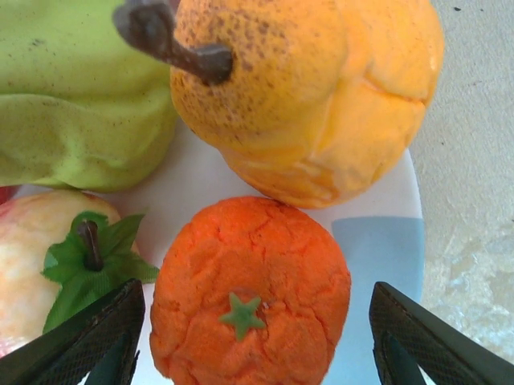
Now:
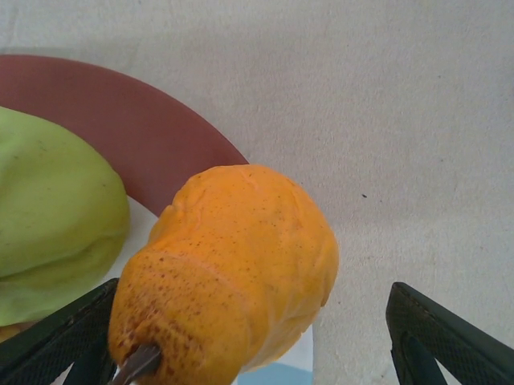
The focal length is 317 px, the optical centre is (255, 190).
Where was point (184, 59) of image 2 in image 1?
out of view
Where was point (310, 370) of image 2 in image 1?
[419, 217]
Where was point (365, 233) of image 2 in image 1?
[465, 55]
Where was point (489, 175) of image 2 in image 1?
out of view
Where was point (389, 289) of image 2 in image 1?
[508, 116]
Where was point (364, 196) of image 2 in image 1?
[457, 9]
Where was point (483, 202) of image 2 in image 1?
out of view
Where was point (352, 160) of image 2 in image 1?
out of view
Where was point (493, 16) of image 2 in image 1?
out of view
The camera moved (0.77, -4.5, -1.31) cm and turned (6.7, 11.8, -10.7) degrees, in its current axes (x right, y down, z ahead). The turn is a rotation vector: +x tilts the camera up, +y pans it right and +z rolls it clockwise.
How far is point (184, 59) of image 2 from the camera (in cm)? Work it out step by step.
Same point in image 1: out of view, so can't triangulate
Estimated depth: about 15.7 cm
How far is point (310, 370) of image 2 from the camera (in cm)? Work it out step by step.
Same point in image 1: (419, 217)
Lens distortion: small
With the camera's turn undone = (419, 217) rotated by (-6.7, -11.8, 10.7) degrees = (335, 274)
Disparity in y = 274 - 370 = -96 px
Pixels from centre = 274 - 190 = 84 px
Depth = (focal length * move down - pixels from centre * move ahead) / disparity = (317 * (-4.5) - 84 * (-1.31)) / (-96) = (-1426.5 - (-110.04)) / (-96) = -1316.46 / (-96) = 13.7 cm
